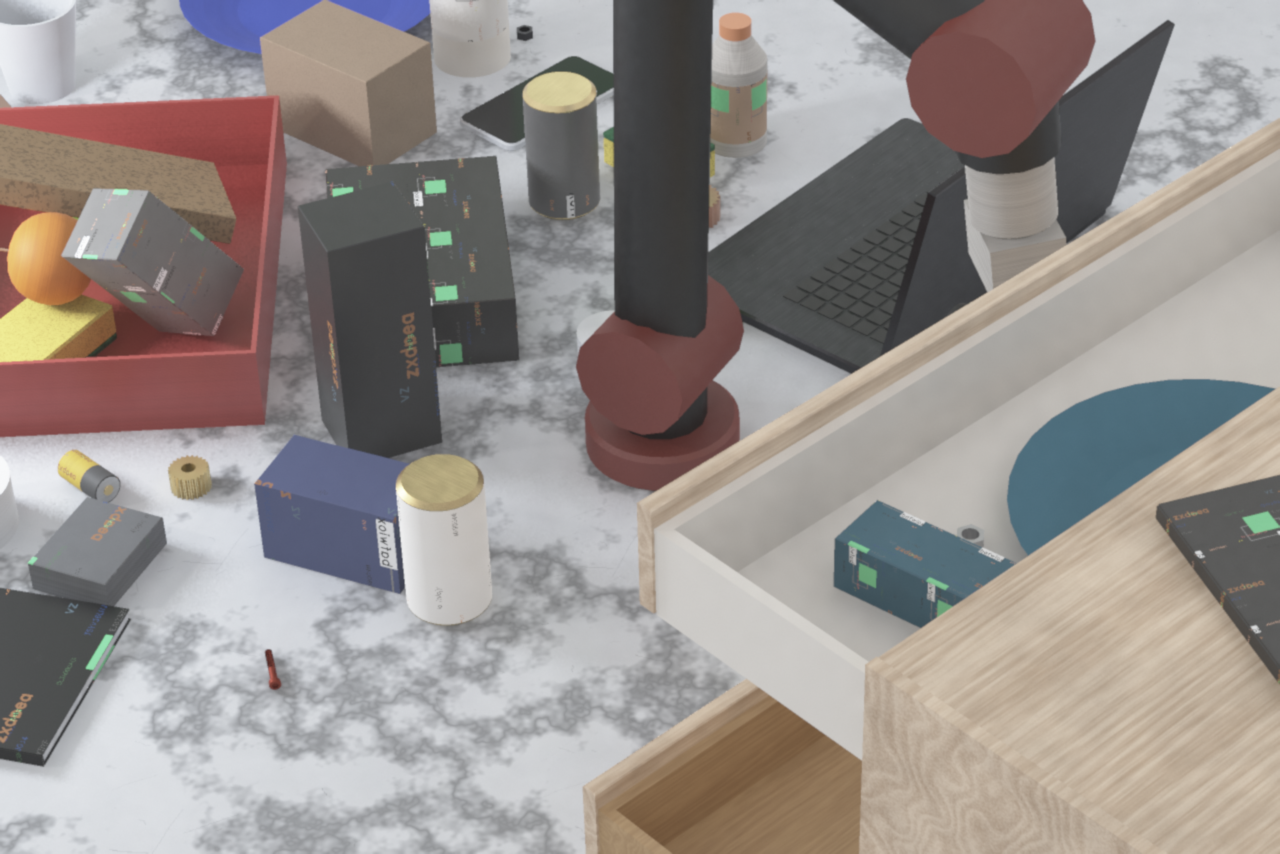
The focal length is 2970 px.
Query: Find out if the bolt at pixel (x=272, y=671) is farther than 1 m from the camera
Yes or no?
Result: Yes.
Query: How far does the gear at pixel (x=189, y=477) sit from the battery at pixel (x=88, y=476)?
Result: ~0.08 m.
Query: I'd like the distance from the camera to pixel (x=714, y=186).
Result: ~2.74 m.
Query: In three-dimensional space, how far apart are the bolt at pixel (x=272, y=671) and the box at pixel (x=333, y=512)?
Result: ~0.13 m.
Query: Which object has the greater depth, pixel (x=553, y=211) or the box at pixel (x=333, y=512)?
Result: Pixel (x=553, y=211).
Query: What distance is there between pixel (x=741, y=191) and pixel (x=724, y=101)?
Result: ~0.09 m.
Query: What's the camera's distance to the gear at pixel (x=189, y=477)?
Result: ~2.39 m.
